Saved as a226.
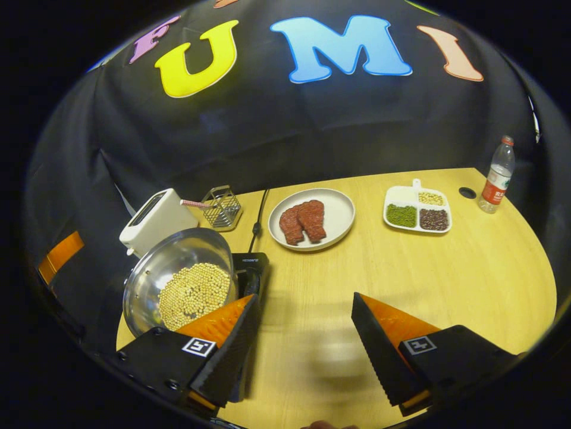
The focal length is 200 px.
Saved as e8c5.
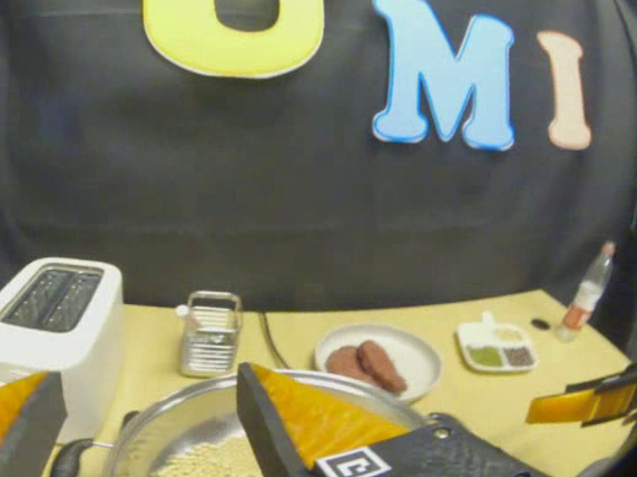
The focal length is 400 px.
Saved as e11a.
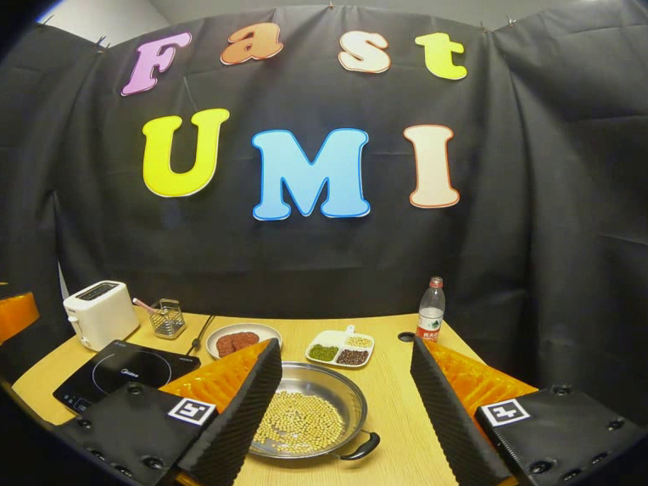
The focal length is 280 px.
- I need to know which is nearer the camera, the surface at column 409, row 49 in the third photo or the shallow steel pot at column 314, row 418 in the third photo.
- The shallow steel pot at column 314, row 418 in the third photo
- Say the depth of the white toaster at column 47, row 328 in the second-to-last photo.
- About 32.2 cm
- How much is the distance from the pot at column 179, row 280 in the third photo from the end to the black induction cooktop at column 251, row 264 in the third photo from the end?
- About 14.9 cm
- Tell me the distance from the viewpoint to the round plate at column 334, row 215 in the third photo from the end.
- About 44.8 cm
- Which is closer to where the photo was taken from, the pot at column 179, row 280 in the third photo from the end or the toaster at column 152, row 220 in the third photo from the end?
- The pot
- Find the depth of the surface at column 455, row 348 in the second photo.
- About 75.0 cm
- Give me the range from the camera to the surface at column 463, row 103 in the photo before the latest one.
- About 77.3 cm
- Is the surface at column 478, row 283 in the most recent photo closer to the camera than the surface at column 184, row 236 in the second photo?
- No
